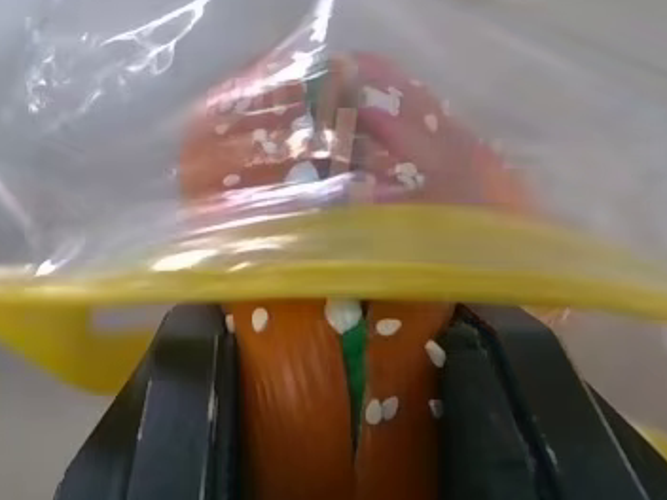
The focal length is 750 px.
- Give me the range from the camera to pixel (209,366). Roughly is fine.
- 0.07 metres
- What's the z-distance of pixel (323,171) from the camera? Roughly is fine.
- 0.09 metres
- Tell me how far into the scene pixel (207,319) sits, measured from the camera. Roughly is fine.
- 0.08 metres
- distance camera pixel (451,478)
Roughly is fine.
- 0.07 metres
